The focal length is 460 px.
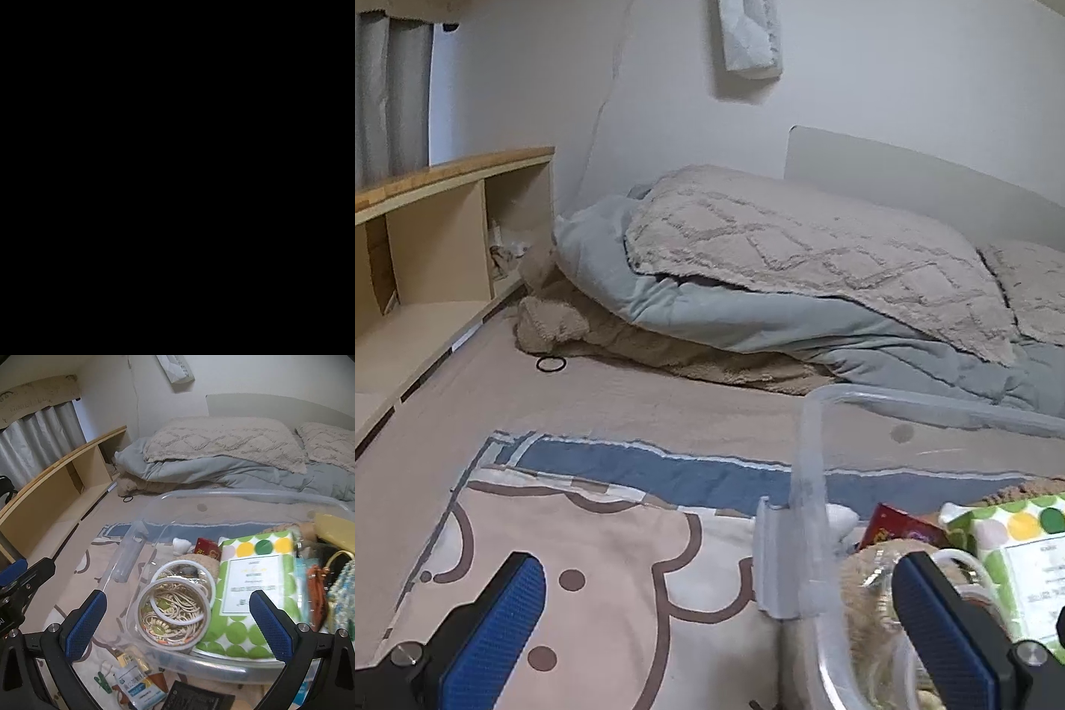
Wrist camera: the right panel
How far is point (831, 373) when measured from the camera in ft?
2.332

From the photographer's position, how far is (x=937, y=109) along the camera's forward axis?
91.2cm

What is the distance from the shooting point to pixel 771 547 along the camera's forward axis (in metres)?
0.236

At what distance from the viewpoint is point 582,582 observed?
36.8 centimetres

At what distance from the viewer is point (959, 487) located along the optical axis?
0.343 meters

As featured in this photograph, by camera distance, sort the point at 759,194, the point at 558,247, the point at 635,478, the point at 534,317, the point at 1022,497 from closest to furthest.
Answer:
the point at 1022,497 → the point at 635,478 → the point at 558,247 → the point at 534,317 → the point at 759,194

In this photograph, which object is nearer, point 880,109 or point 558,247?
point 558,247

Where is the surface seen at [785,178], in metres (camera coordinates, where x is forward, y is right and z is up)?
(1.033, 0.176, 0.425)

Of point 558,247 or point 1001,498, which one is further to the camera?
point 558,247

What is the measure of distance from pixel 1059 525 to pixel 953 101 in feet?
3.481

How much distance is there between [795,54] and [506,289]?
824 millimetres

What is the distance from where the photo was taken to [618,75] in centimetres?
93.2

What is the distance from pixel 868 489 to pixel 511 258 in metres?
0.965

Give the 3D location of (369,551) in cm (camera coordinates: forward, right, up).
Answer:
(34.2, -35.1, -18.2)

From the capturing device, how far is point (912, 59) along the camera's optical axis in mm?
861

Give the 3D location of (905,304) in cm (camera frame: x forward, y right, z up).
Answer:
(68.6, 30.7, 9.0)

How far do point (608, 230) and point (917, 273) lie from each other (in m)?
0.500

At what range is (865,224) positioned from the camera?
79.0 centimetres

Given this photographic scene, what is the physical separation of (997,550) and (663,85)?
3.537 ft

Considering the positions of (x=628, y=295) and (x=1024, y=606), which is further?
(x=628, y=295)

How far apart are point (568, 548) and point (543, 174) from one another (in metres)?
0.950

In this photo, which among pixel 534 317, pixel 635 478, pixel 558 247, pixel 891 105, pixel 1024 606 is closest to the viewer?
pixel 1024 606

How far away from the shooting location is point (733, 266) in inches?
27.50
